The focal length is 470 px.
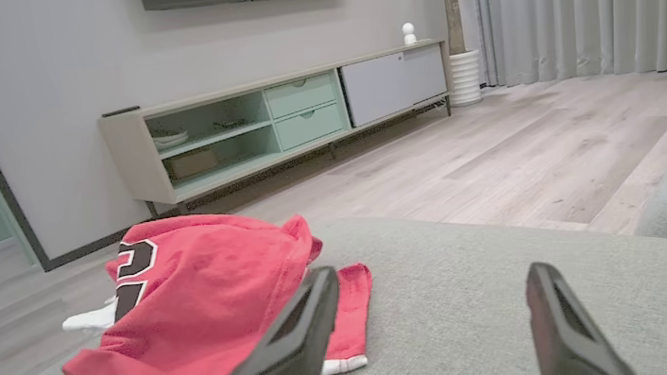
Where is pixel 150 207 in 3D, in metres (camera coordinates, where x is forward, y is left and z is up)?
(2.246, 0.793, -0.097)

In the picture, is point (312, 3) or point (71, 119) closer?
point (71, 119)

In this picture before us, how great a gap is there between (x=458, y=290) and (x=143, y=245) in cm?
26.2

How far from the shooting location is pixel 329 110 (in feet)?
8.040

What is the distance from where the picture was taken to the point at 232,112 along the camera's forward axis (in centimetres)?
240.7

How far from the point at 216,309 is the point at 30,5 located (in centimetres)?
209.0

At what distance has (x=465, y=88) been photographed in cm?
330.2

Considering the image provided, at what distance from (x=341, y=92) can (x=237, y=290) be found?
7.293ft

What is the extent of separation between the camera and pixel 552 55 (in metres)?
3.510

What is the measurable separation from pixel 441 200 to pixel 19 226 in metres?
1.600

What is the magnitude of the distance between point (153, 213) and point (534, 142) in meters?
1.741

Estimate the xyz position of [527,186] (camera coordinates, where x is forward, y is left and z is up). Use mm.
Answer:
(1551, -676, 10)

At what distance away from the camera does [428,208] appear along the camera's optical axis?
1.615 meters

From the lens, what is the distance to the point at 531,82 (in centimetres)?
369.0

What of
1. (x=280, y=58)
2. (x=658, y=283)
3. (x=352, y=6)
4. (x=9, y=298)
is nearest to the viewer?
(x=658, y=283)

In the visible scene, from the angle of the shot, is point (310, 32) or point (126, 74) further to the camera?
point (310, 32)

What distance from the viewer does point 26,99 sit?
6.567 ft

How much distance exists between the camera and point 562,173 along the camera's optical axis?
156.8 centimetres

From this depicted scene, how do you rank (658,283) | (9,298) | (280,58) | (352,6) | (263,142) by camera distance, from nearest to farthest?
1. (658,283)
2. (9,298)
3. (263,142)
4. (280,58)
5. (352,6)

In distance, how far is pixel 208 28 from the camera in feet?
7.965

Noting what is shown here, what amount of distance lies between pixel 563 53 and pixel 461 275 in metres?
3.670

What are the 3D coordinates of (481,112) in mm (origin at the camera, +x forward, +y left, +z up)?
(2969, -955, 491)
